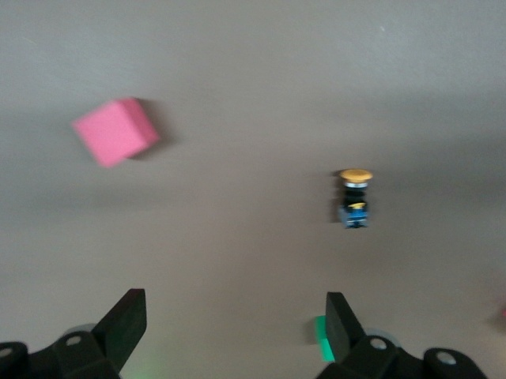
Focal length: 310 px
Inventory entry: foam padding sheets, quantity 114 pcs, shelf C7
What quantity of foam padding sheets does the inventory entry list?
The entry lists 114 pcs of foam padding sheets.
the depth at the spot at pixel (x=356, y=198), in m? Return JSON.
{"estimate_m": 0.425}
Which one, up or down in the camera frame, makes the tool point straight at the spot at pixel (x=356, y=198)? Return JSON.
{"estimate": "up"}
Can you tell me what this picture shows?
A pink block and a small toy figure with a yellow hat lie on a plain grey surface, with a green object partly hidden behind one of the two black gripper fingers.
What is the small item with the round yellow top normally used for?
playing with as a toy
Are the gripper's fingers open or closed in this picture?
The gripper is open.
